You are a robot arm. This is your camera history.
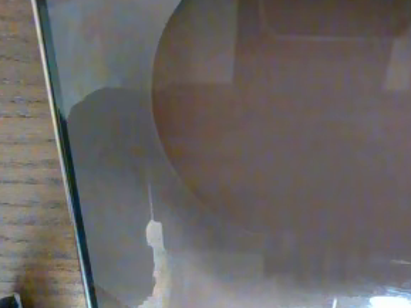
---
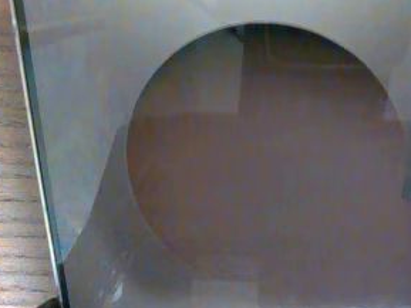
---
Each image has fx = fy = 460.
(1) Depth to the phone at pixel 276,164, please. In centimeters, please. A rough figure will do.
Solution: 8 cm
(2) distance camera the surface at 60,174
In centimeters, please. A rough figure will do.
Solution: 9 cm
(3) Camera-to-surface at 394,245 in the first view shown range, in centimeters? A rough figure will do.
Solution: 8 cm
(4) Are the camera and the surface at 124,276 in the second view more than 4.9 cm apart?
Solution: yes
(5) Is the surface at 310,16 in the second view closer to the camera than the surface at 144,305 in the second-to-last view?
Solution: yes
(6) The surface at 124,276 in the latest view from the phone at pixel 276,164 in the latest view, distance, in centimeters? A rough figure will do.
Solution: 4 cm
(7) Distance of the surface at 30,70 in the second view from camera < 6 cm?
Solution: no
